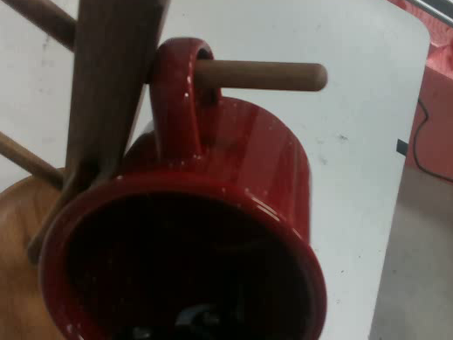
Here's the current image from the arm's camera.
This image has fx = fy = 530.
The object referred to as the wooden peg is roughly 4 centimetres long.
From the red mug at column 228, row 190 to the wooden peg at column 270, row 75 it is 4 centimetres.
